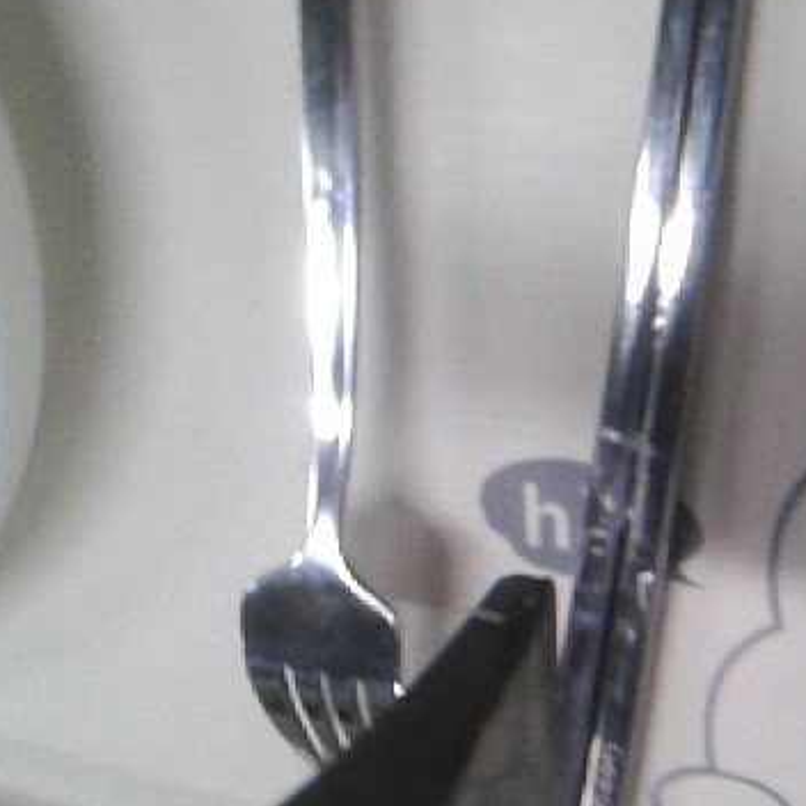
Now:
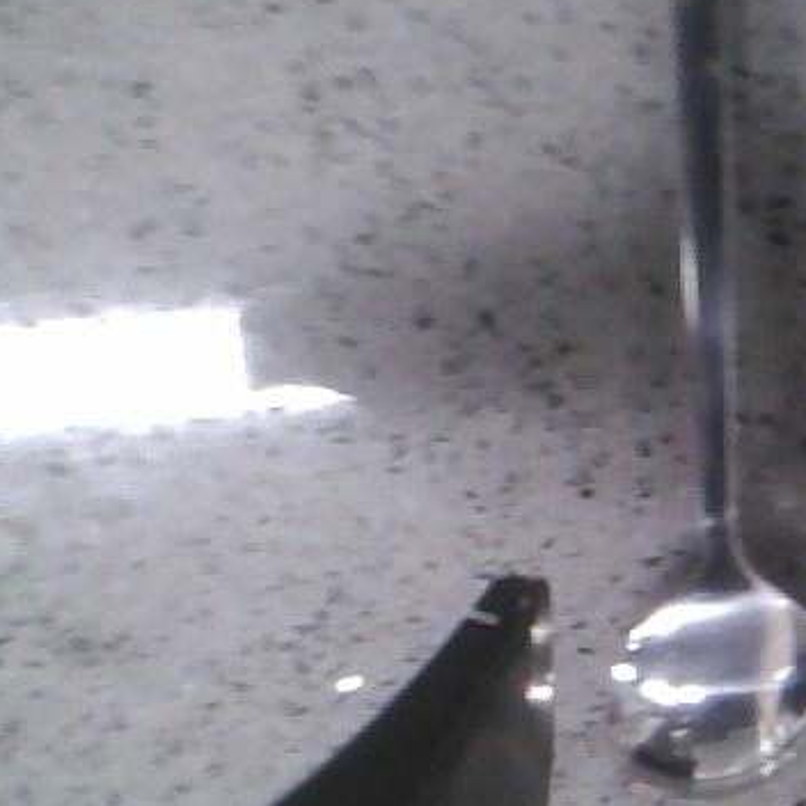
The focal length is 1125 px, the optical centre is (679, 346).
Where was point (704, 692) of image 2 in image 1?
out of view
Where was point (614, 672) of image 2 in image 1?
out of view
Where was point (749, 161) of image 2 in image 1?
out of view
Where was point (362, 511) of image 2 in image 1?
out of view
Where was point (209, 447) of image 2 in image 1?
out of view
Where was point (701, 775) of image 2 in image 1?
out of view
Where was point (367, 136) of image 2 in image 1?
out of view
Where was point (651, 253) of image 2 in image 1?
out of view
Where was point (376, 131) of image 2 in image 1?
out of view
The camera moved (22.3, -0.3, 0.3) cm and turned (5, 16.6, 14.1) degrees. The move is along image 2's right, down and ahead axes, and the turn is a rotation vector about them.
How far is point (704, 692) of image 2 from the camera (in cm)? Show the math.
Same point in image 1: out of view, so can't triangulate
Depth by eye ≈ 18.5 cm
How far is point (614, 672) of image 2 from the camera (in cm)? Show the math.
Same point in image 1: out of view, so can't triangulate
Depth by eye ≈ 18.2 cm
